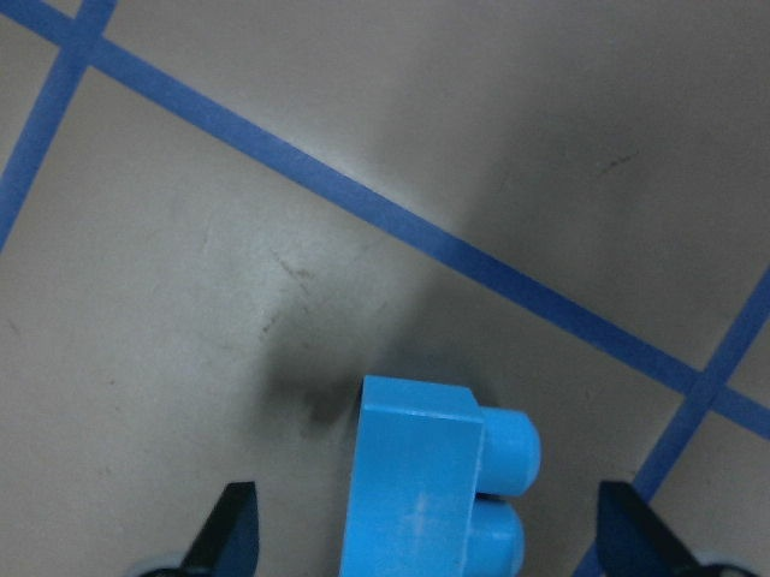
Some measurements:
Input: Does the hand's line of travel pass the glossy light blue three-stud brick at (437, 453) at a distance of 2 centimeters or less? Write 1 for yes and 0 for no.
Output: 1
